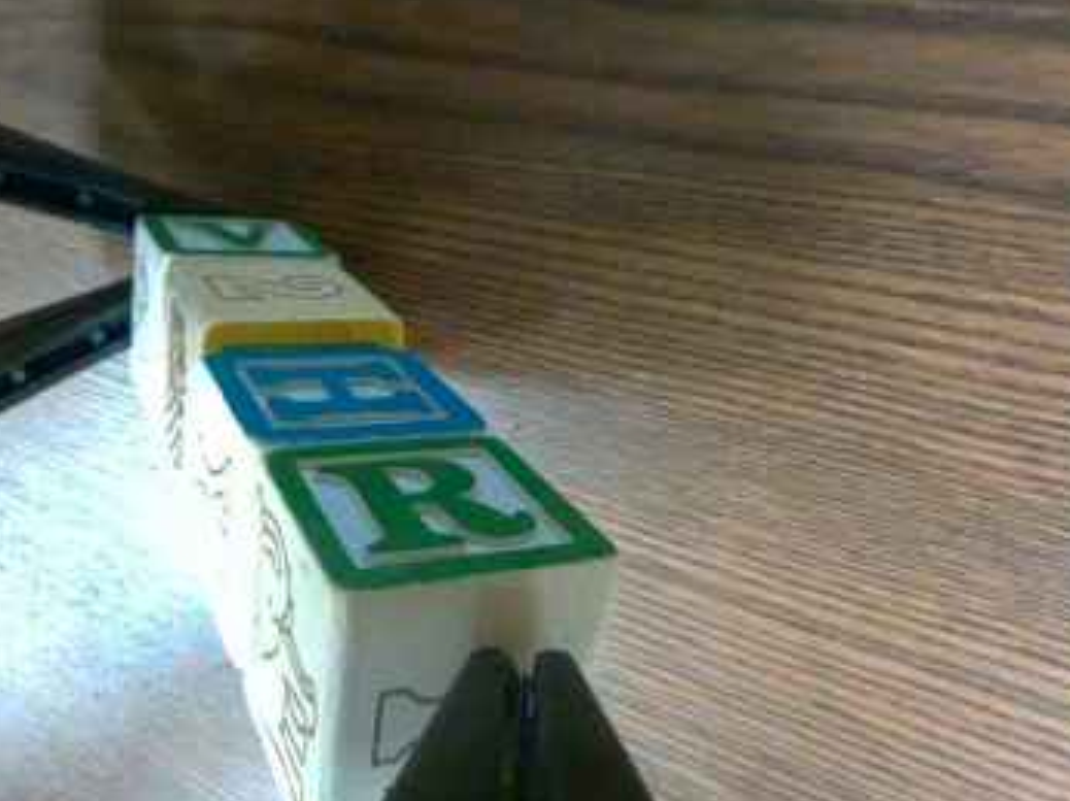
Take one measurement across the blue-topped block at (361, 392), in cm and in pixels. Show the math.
Physical size ~ 2.8 cm
Edges: (228, 398), (454, 389)
Size in pixels = sqrt((454 - 228)**2 + (398 - 389)**2) = 226 px
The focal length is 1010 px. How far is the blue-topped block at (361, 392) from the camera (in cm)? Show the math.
Depth = focal length * physical size / size in pixels = 1010 * 2.8 / 226 = 12.5 cm
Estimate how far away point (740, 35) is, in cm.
14.3
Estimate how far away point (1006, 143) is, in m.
0.13
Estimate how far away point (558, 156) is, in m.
0.16
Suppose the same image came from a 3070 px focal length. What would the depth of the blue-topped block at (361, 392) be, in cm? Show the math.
Depth = focal length * physical size / size in pixels = 3070 * 2.8 / 226 = 38.0 cm
